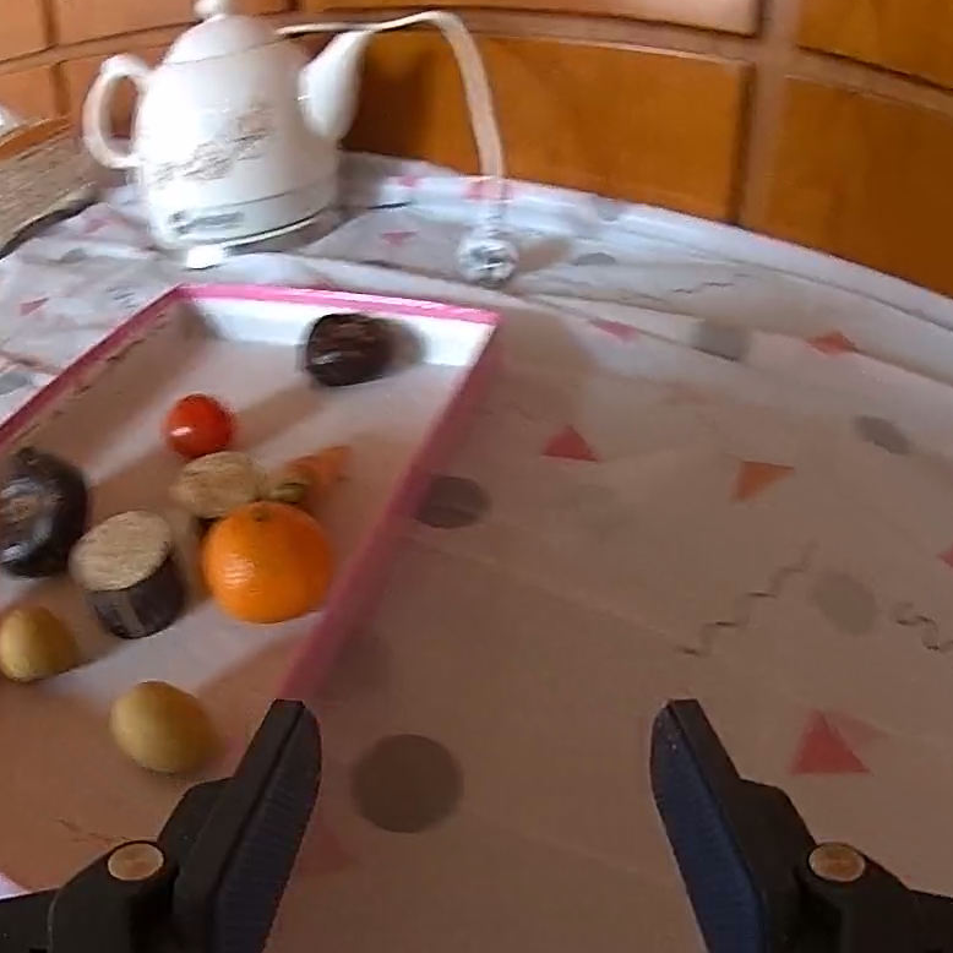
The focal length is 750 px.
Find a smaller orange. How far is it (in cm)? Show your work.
Position in the image: (265, 557)
Opposite edges: (267, 501), (267, 622)
Apparent size = 622 - 501 = 121 px
True size ≈ 3.7 cm
Distance = focal length * true size / apparent size = 750 * 3.7 / 121 = 22.9 cm
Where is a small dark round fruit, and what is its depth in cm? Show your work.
Position in the image: (347, 347)
Opposite edges: (304, 350), (393, 350)
Apparent size = 393 - 304 = 89 px
True size ≈ 4.2 cm
Distance = focal length * true size / apparent size = 750 * 4.2 / 89 = 35.4 cm
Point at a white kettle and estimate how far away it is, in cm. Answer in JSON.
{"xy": [238, 126], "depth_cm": 42.3}
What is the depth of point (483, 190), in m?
0.503
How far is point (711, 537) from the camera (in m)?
0.280
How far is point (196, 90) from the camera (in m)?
0.412
